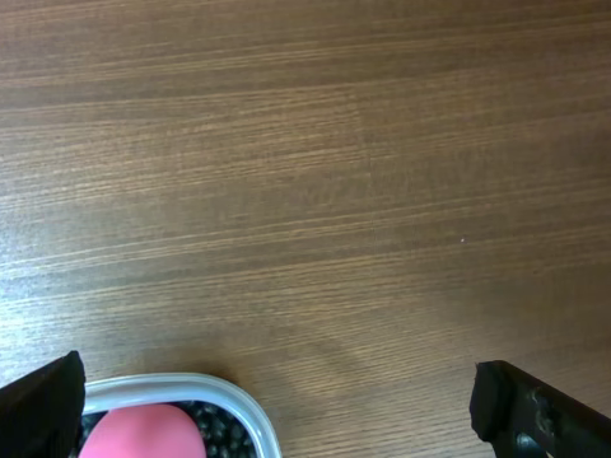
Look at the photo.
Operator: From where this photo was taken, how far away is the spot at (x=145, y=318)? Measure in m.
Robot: 0.264 m
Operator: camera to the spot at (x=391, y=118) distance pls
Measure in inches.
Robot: 11.2 in
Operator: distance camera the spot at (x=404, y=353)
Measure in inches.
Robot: 10.8 in
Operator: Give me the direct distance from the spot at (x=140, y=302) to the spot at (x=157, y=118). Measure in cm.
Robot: 12.3 cm
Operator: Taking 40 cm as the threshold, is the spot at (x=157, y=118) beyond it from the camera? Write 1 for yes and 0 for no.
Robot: 0
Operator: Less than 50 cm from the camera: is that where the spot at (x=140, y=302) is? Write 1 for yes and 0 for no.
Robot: 1
